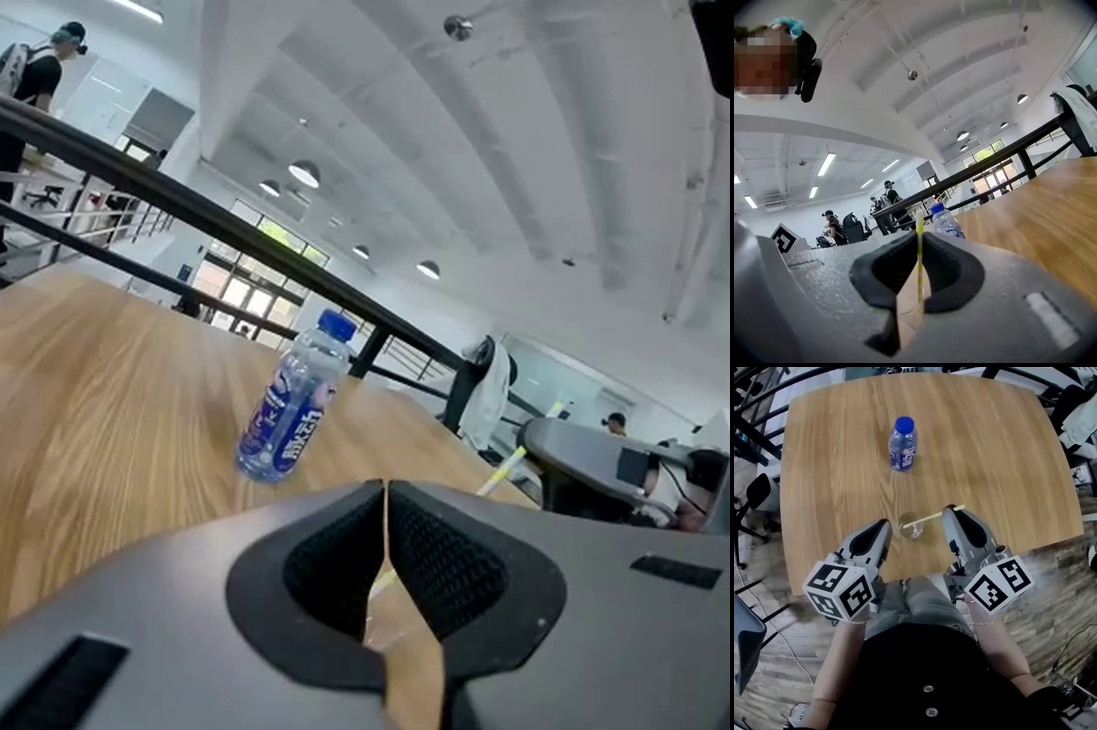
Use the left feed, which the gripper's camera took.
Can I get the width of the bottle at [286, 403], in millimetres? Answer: 62 mm
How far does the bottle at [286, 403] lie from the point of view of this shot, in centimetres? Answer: 26.6 cm
